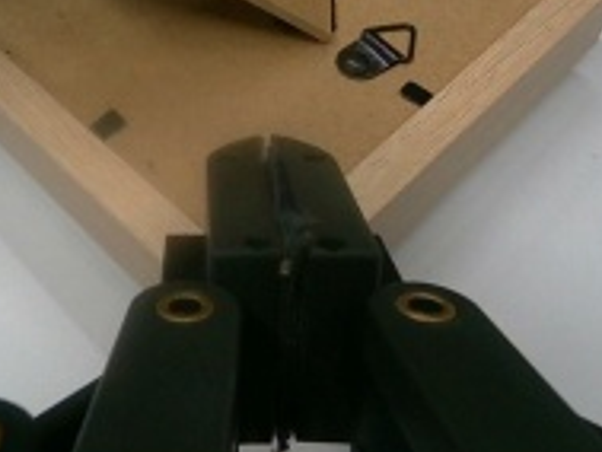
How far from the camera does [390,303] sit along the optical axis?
7.4cm

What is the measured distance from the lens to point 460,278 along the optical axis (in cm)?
14.8

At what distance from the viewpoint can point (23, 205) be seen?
151 millimetres

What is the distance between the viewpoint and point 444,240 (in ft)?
0.502

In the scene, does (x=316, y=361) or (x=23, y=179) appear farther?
(x=23, y=179)

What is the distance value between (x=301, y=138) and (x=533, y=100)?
5.7 cm

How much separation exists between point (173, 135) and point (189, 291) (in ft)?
0.210

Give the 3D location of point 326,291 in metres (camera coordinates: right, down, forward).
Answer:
(0.002, 0.007, 0.075)

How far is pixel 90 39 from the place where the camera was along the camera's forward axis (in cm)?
14.3

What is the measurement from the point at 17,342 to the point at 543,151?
0.403ft

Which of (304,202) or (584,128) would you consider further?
(584,128)

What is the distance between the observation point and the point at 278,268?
75mm

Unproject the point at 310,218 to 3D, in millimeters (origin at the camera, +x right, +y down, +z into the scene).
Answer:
(1, -1, 79)

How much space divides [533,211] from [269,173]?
8.7cm

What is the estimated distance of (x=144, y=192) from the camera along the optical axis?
0.120 meters

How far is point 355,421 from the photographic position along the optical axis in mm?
81

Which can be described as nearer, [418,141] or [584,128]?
[418,141]
